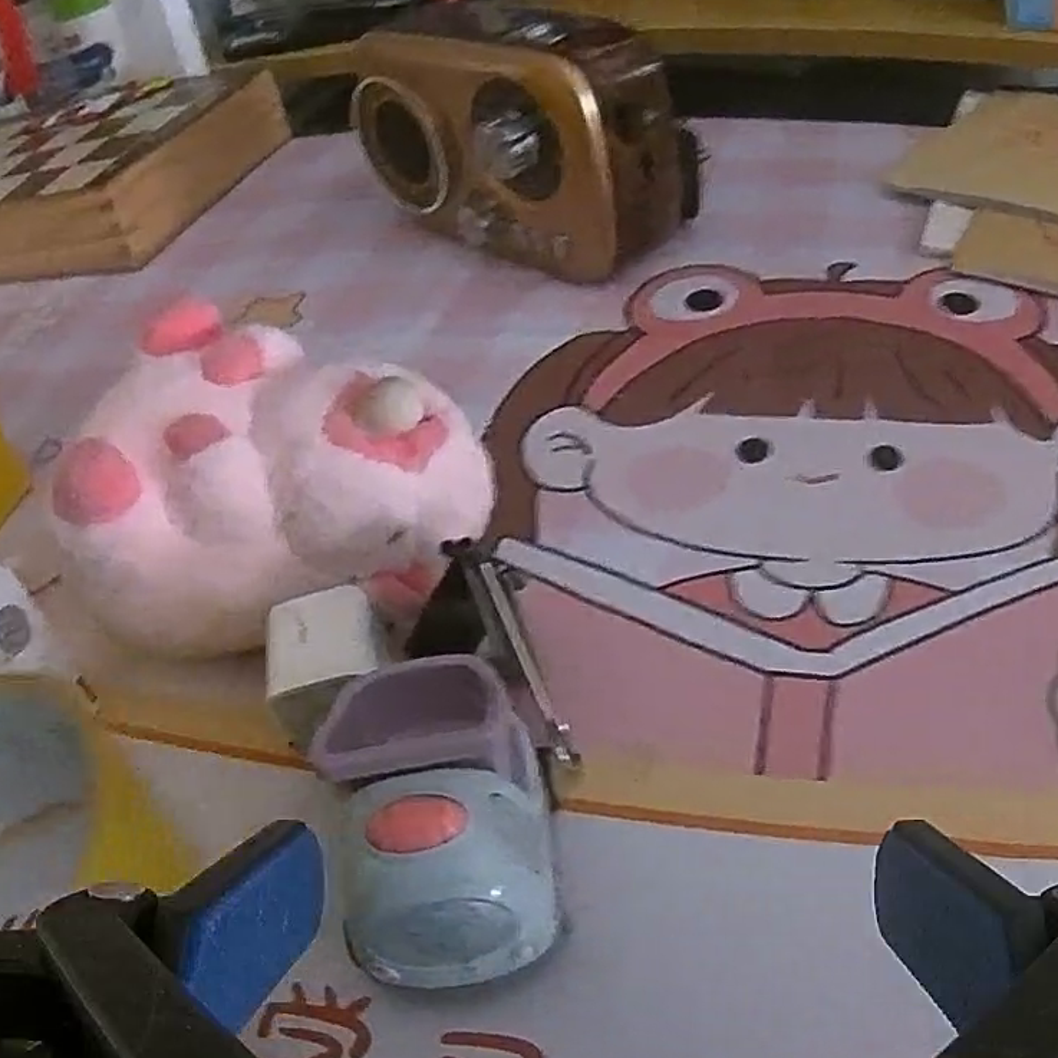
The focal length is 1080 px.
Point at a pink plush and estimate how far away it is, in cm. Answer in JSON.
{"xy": [230, 480], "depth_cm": 22.5}
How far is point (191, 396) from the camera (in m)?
0.235
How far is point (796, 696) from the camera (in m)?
0.237
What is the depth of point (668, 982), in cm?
19.4
